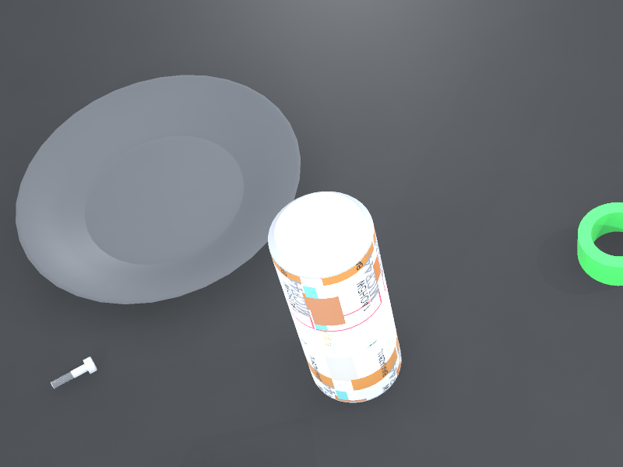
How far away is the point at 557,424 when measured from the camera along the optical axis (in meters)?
0.63

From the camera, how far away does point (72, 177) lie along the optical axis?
30.95 inches

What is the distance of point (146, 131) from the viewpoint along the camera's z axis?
804 mm

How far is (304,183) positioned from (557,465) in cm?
25.4

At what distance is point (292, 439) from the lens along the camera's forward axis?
2.130ft

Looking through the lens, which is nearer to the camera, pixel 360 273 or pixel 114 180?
pixel 360 273

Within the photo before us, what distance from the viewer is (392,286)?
700 millimetres

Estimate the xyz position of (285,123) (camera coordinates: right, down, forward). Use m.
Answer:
(-0.017, -0.073, 0.766)

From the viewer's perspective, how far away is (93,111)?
2.647ft

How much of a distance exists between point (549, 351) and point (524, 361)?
0.01 metres

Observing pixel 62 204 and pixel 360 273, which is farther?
pixel 62 204

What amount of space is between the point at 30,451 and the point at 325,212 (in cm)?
24.3

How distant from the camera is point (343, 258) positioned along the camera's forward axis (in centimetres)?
55.2

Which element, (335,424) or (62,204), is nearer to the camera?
(335,424)

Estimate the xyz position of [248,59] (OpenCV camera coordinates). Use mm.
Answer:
(-46, -127, 840)

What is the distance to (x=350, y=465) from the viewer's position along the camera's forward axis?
63.3 cm

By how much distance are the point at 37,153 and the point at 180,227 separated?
0.12 metres
